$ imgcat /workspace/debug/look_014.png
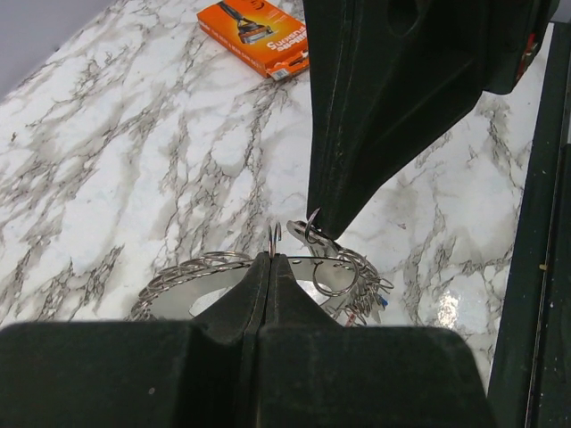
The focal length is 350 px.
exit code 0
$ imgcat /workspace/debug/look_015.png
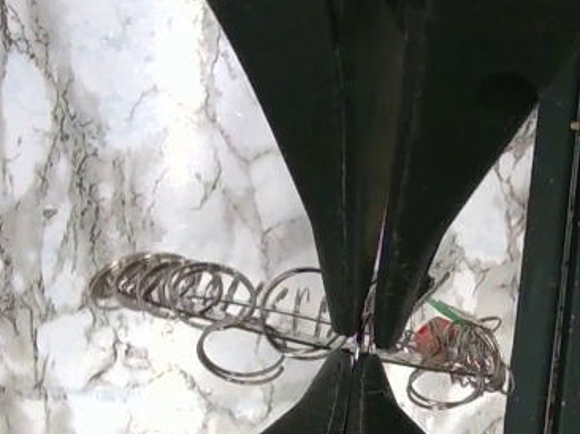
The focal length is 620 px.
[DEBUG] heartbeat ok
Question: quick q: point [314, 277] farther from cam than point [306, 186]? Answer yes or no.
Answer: yes

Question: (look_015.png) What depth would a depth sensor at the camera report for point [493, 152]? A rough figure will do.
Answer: ~3 inches

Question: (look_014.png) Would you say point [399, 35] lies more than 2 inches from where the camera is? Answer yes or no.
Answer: yes

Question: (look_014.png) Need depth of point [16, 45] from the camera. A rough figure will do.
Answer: ~20 inches

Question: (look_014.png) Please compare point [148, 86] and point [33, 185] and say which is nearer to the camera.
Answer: point [33, 185]

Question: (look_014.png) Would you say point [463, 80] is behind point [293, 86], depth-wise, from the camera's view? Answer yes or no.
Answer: no

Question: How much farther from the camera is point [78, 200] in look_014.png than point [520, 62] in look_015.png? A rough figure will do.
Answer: 13 inches

